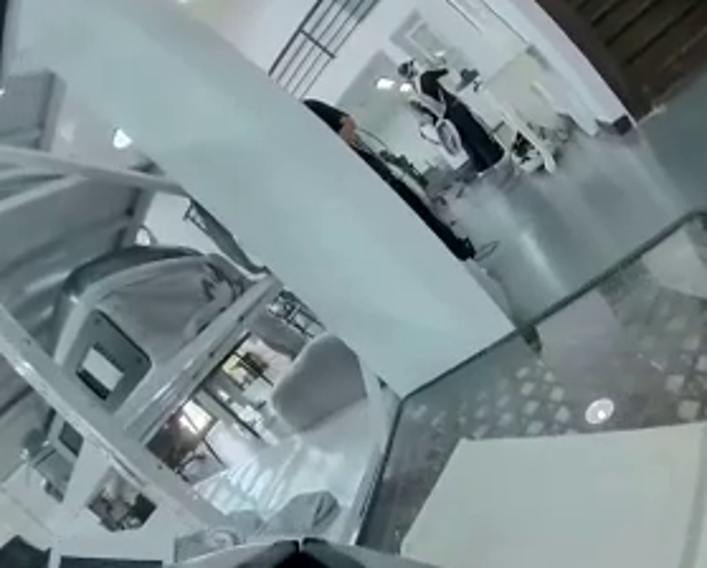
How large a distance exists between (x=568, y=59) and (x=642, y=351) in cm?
221.2

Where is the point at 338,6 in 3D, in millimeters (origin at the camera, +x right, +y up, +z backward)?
(-121, 3713, -4664)

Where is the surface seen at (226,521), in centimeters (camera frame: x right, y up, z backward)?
(-16.5, -31.4, -43.1)

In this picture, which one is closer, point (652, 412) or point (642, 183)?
point (652, 412)

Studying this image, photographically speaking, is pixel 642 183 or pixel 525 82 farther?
pixel 525 82

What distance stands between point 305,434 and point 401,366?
19.95 inches

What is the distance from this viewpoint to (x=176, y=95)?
631 mm

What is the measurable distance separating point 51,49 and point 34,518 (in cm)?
434.2

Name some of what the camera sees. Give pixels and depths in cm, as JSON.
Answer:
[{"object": "lid", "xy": [584, 513], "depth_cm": 22.3}]

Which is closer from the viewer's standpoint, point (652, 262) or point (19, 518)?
point (652, 262)

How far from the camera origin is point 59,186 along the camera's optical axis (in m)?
0.593

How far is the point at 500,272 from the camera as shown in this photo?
1.952 m

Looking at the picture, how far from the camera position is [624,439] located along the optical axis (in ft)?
0.818

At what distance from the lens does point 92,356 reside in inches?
22.87

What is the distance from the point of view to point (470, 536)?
0.269 meters

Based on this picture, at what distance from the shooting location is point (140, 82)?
2.058 ft

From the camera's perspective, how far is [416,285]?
2.342ft

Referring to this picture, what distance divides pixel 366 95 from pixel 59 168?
16.680 feet
